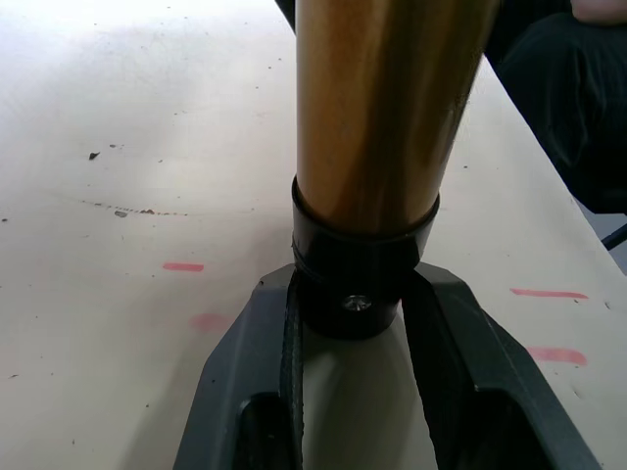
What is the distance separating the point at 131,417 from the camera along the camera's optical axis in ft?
0.267

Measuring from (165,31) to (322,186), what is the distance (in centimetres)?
20.1

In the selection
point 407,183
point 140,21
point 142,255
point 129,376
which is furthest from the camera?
point 140,21

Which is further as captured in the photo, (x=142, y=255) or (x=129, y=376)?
(x=142, y=255)

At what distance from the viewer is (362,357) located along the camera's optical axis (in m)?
0.094

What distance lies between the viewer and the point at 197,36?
0.216 m

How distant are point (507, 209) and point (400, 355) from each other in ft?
0.244

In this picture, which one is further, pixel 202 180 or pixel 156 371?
pixel 202 180

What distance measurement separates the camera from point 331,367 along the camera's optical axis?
0.093m

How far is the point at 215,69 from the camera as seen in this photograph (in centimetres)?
19.3

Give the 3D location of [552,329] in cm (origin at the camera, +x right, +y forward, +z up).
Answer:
(6.4, 10.4, -2.7)

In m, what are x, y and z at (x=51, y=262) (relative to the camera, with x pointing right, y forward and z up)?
(-0.074, 0.108, -0.009)

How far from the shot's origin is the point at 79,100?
0.543ft

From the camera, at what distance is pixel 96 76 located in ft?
0.590

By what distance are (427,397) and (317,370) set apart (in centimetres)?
2.7

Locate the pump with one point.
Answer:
(377, 117)

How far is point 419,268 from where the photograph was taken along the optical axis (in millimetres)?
84

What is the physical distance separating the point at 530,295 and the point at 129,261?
0.115 metres
